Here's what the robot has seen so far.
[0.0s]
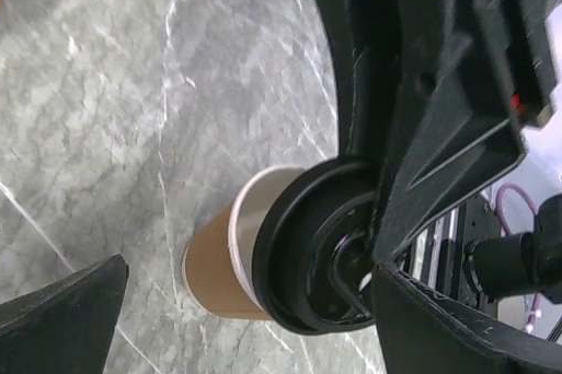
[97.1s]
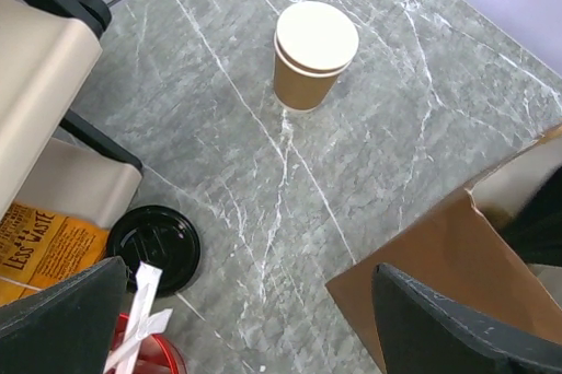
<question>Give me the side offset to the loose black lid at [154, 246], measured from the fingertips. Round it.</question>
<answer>11 cm to the left</answer>
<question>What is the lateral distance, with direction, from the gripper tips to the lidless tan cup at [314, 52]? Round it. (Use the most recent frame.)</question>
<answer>5 cm to the right</answer>
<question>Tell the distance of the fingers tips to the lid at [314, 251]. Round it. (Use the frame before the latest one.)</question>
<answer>3 cm</answer>
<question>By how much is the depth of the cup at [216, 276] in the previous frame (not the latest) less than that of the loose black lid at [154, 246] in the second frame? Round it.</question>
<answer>20 cm</answer>
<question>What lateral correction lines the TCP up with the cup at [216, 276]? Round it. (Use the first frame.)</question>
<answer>2 cm to the left</answer>
